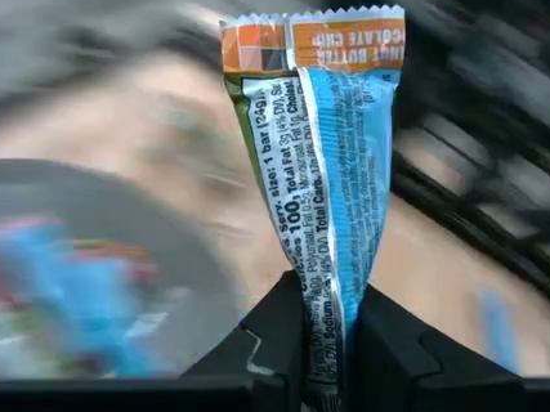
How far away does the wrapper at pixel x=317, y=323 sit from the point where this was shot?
85 mm
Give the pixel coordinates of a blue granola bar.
x=334, y=175
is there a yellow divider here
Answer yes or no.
no
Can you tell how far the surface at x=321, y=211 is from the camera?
87 mm
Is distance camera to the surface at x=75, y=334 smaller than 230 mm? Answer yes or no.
no
